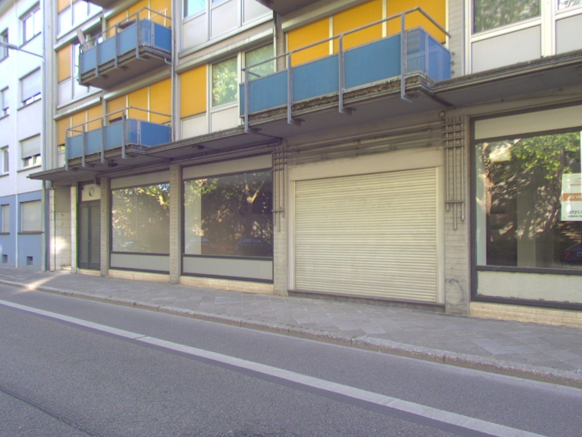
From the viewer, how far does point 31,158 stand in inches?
776

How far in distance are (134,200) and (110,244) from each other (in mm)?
1826

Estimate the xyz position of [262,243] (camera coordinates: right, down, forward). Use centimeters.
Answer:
(-138, 117, 2170)

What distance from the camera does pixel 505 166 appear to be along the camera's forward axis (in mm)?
12497

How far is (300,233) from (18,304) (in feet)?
22.8

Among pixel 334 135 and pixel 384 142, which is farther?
pixel 334 135

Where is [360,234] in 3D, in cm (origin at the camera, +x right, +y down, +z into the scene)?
(139, 31, 937)

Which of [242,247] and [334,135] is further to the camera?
[242,247]

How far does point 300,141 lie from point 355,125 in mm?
1412

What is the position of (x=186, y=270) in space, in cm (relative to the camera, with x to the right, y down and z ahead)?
(-297, 144, 1279)

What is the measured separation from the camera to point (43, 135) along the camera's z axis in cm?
1806

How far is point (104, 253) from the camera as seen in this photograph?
608 inches

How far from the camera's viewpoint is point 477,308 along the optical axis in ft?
25.9

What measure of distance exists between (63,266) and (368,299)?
46.2ft

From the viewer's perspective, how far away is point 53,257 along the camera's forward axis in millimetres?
17888

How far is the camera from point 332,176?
9.80 m

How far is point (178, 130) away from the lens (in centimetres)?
1310

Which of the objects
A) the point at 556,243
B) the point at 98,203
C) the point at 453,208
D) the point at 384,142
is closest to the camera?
the point at 453,208

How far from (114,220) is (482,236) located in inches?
475

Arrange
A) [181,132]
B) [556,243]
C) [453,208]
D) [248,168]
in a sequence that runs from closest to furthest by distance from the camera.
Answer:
1. [453,208]
2. [248,168]
3. [181,132]
4. [556,243]

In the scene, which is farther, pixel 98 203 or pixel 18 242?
pixel 18 242

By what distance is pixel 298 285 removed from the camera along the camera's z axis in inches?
408

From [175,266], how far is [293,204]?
4.48 meters
